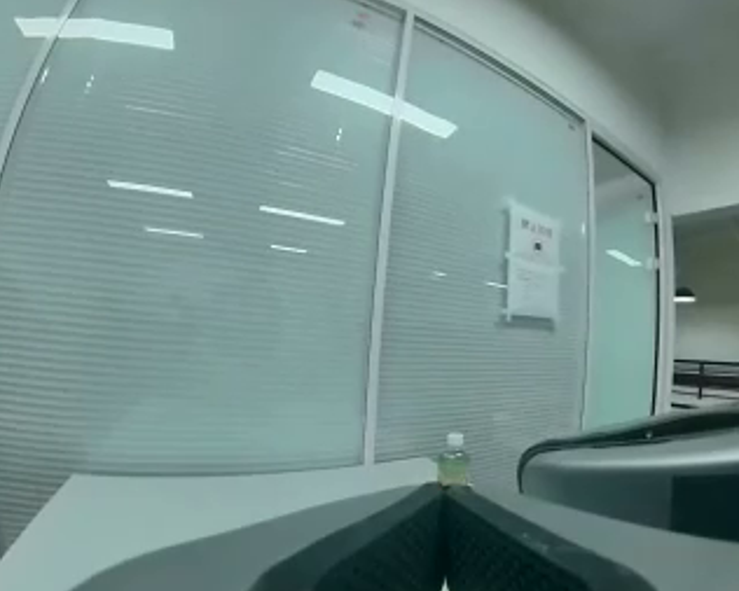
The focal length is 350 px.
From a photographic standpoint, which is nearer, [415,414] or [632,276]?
[415,414]

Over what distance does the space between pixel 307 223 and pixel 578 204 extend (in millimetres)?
1310

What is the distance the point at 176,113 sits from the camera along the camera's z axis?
2.933 ft

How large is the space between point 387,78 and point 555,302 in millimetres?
1126

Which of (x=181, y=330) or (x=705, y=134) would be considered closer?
(x=181, y=330)

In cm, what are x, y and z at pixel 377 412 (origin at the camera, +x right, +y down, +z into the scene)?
(1.9, 35.9, 105.1)

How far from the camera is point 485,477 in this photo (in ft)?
3.882

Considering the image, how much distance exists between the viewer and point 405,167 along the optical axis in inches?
45.69

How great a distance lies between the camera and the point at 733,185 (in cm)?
151.8

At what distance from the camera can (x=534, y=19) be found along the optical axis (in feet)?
5.025

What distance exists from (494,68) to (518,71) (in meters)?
0.122

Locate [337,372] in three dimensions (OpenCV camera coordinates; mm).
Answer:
(-95, 224, 1020)

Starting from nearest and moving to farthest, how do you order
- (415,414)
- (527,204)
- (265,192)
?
(265,192), (415,414), (527,204)

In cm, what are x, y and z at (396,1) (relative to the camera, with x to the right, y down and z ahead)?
(6.1, -116.4, 118.1)

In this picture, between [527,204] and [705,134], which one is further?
[705,134]

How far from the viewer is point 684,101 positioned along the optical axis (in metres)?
1.831

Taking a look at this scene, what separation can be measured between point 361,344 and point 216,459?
0.514 metres

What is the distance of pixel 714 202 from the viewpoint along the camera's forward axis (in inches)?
64.69

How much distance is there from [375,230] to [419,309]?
0.959 feet

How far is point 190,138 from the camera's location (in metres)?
0.908

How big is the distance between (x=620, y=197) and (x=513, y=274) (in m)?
1.180

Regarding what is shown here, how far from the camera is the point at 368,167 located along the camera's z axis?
3.635ft

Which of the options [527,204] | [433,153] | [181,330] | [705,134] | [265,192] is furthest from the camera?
[705,134]
